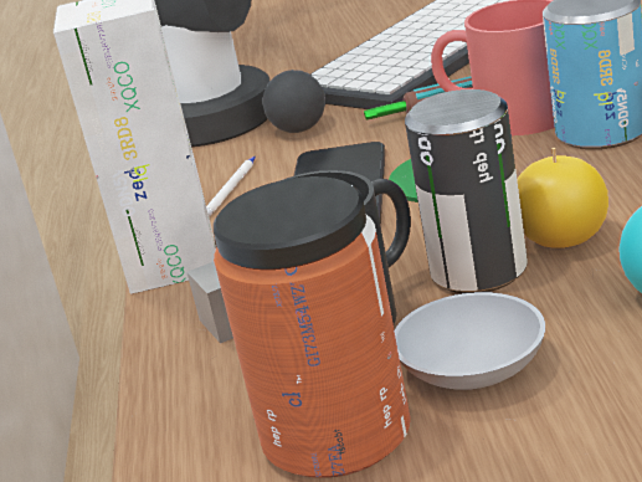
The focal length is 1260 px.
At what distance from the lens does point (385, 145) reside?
1084 millimetres

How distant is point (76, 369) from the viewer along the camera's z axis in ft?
7.055

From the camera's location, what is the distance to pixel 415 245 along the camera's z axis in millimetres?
912

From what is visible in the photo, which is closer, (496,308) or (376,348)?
(376,348)

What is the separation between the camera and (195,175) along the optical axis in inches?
35.40

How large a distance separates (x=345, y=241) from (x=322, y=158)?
0.436 metres

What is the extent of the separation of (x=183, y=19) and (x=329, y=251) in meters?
0.545

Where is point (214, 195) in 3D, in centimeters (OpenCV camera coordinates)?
(-9.0, -3.8, 105.8)

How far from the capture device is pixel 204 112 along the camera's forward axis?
3.760ft

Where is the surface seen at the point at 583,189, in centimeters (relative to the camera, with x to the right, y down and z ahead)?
(17.3, -3.4, 83.4)

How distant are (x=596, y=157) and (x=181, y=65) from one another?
393mm

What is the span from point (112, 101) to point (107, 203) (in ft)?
0.250

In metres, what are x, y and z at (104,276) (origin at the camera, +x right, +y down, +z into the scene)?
(-0.426, 0.070, 2.467)

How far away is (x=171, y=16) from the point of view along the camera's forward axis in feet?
3.679

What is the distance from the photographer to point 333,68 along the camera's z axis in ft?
4.056

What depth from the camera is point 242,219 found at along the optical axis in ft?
2.150

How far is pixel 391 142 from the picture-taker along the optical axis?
3.570 ft

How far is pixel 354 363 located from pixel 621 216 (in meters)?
0.318

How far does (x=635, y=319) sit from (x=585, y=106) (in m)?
0.257

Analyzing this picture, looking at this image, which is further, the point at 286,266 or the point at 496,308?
the point at 496,308
